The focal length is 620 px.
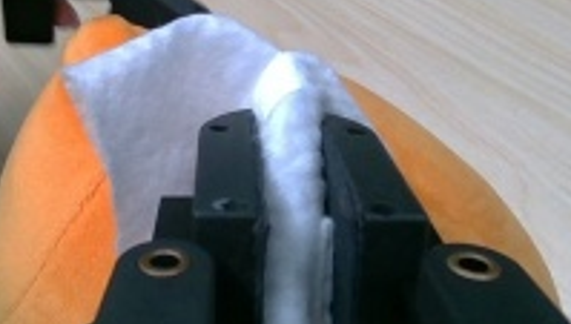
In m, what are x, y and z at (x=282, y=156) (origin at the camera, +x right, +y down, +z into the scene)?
(-0.001, -0.001, 0.095)

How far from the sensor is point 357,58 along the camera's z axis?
28.8cm

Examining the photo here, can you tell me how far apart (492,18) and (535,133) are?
0.232ft

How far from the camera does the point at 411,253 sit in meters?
0.076

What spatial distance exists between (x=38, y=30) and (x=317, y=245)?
15.4 cm

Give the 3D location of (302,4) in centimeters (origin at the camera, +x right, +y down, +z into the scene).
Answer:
(0.8, -8.2, 31.9)

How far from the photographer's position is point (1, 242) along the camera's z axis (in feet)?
0.376

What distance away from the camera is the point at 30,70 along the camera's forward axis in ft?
1.038

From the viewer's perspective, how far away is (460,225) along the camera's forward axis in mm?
116

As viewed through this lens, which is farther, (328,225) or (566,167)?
(566,167)

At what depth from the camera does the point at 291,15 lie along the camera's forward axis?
12.39 inches

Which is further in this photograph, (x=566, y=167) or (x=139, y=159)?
(x=566, y=167)

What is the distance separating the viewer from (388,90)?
274 millimetres

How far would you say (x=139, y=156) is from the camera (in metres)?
0.111

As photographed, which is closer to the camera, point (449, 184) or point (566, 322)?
point (566, 322)

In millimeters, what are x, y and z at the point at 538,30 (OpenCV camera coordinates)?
(111, -59, 286)

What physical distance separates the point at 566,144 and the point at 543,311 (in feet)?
0.653

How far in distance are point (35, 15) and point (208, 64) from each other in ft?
0.349

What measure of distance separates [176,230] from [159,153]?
0.034 meters

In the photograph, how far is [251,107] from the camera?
0.121 m

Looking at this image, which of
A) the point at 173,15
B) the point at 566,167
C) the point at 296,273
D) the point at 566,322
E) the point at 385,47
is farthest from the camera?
the point at 385,47

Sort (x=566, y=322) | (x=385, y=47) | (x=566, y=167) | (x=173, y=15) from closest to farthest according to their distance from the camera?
(x=566, y=322) → (x=173, y=15) → (x=566, y=167) → (x=385, y=47)

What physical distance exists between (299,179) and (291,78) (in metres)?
0.028
